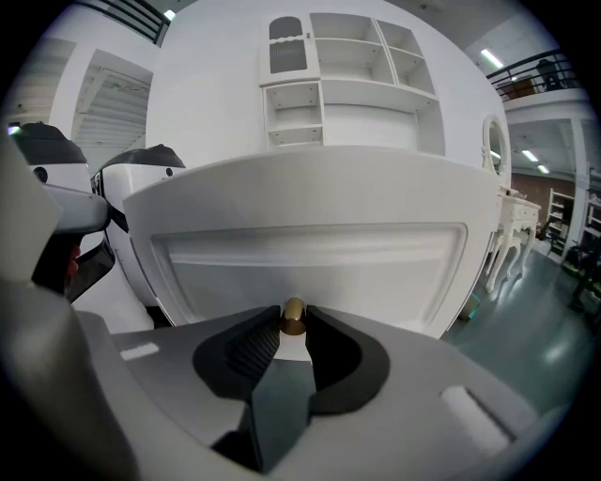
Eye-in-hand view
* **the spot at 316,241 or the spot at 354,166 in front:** The spot at 354,166
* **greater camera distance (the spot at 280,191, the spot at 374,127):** The spot at 374,127
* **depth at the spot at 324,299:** 4 inches
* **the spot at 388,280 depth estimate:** 4 inches
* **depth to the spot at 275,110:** 27 inches
